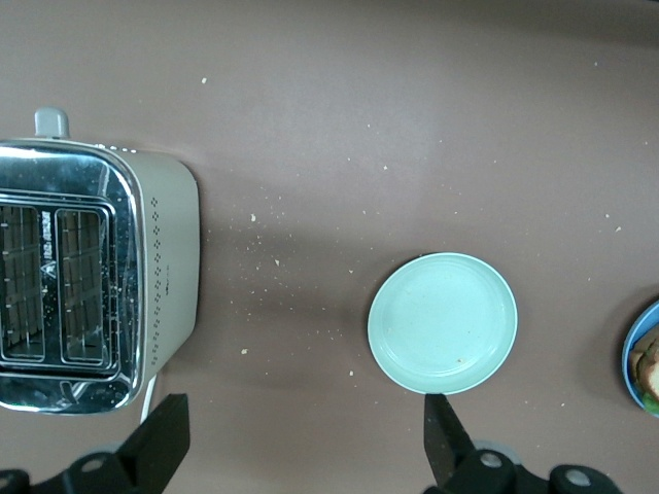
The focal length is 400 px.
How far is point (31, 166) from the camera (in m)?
0.323
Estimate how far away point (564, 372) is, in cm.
56.4
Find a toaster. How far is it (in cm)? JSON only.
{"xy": [99, 220], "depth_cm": 33.4}
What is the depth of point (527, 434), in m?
0.581
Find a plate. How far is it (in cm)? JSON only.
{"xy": [443, 316], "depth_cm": 54.2}
